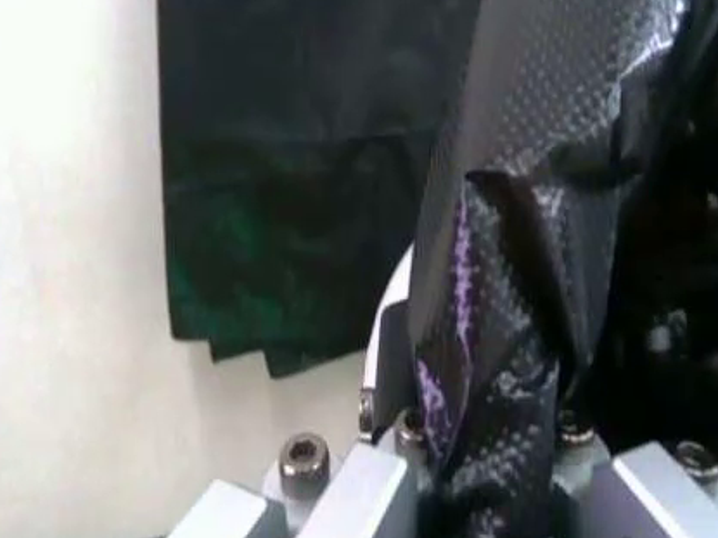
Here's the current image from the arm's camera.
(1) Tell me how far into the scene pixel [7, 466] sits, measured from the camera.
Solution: 17.8in.
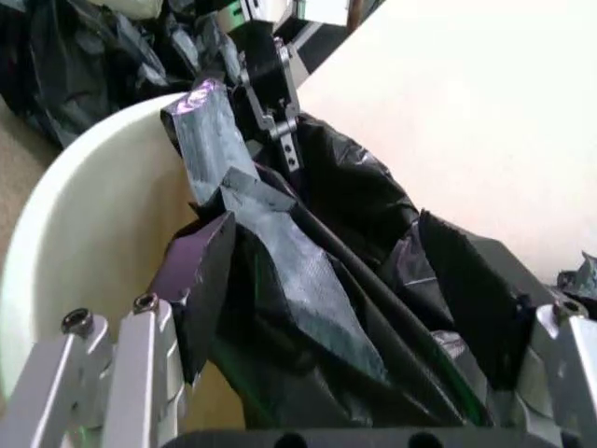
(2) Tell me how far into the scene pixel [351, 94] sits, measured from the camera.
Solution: 25.0in.
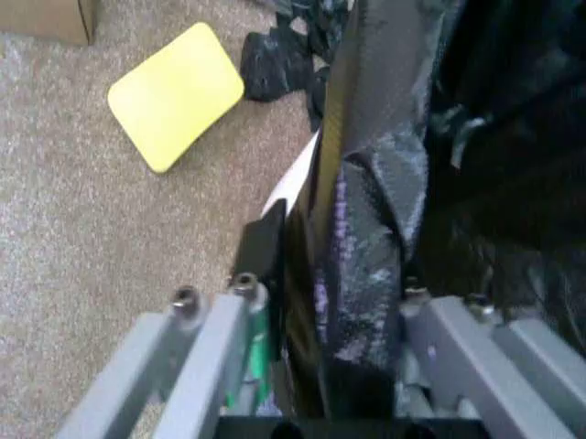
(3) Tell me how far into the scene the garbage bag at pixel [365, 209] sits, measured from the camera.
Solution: 3.2in.
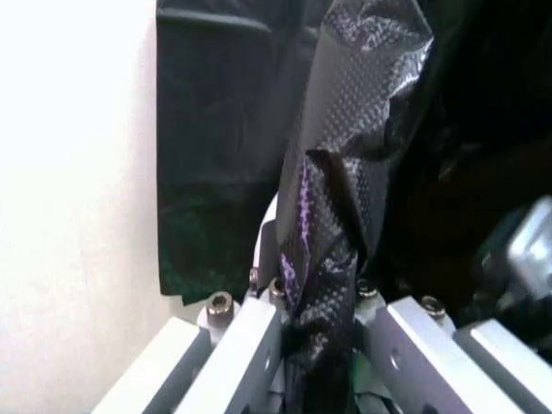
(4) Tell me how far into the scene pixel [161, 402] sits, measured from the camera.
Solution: 2.6in.
